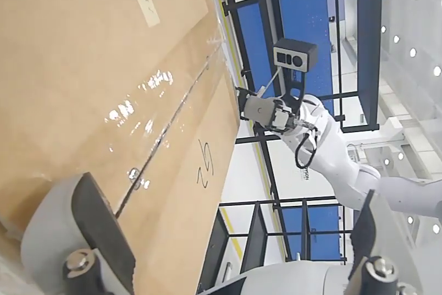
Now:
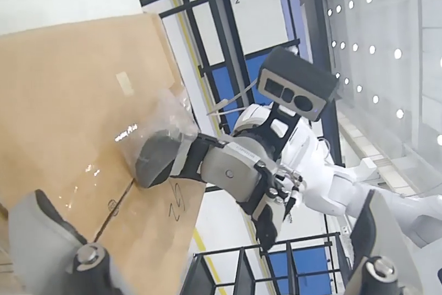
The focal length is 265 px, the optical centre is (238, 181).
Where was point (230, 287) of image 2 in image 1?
[243, 238]
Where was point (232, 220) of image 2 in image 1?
[249, 175]
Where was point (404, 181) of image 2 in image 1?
[430, 145]
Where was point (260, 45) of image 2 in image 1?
out of view
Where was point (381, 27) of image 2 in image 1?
out of view
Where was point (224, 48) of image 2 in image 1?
out of view
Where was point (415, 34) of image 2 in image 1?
out of view
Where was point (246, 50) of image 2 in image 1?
out of view
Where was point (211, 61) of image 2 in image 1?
out of view
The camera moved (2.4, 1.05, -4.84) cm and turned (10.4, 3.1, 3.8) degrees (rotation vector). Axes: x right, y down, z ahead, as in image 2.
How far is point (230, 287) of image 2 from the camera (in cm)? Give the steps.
In image 1: (243, 238)
Lens distortion: small
With the camera's turn undone = (243, 238) rotated by (-10.4, -3.1, -3.8) degrees = (234, 291)
Shift in x = 234 - 230 = 4 px, too small to triangulate
Estimated depth ~ 219.5 cm
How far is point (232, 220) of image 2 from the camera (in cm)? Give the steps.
In image 1: (249, 175)
Lens distortion: small
With the camera's turn undone = (249, 175) rotated by (-10.4, -3.1, -3.8) degrees = (236, 223)
Shift in x = 236 - 232 = 4 px, too small to triangulate
Estimated depth ~ 300.3 cm
